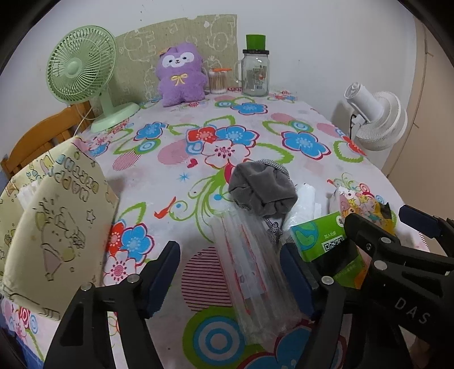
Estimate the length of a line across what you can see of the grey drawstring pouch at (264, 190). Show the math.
Physical size ≈ 6.2 cm
Endpoints: (238, 164), (288, 213)
Apparent size = √((288 − 238)² + (213 − 164)²) = 70 px
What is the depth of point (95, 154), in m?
0.28
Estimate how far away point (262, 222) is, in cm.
15.1
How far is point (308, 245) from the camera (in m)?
0.10
